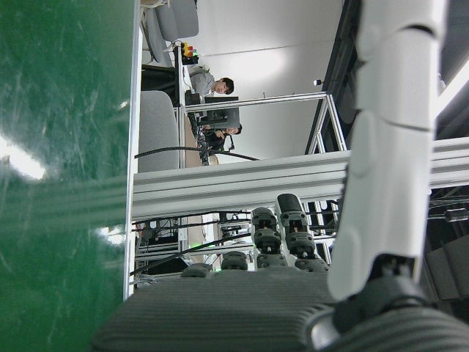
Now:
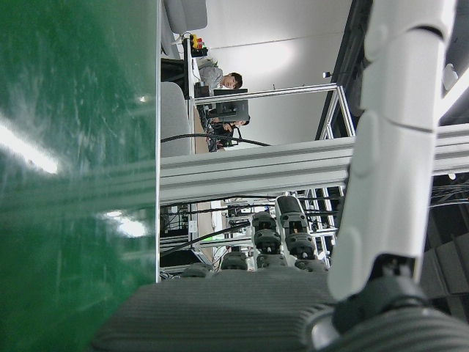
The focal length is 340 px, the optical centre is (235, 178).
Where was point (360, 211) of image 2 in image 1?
moved
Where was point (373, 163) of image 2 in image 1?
moved
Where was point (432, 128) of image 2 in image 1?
moved
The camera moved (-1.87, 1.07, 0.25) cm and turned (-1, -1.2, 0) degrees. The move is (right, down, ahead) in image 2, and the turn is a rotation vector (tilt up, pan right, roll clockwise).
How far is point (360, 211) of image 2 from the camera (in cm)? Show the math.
In image 1: it moved, so can't triangulate
Depth by eye ≈ 19.7 cm
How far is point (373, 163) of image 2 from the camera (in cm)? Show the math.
In image 1: it moved, so can't triangulate
Depth by eye ≈ 19.8 cm
